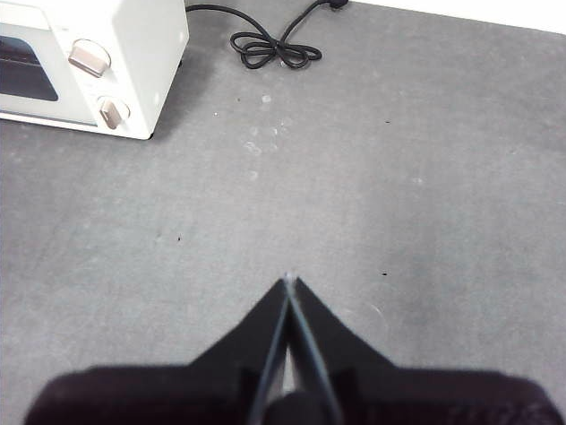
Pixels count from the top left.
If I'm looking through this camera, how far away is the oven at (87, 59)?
About 15.7 inches.

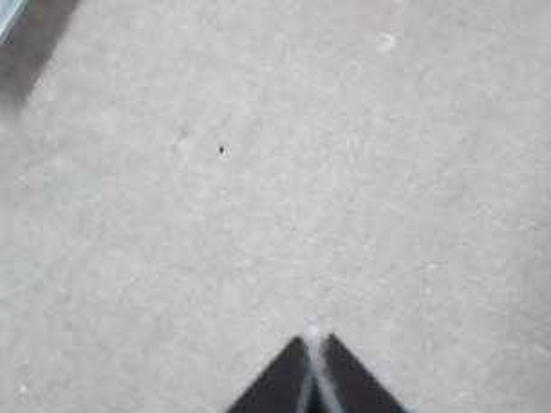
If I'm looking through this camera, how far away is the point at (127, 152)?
About 19.0 inches.

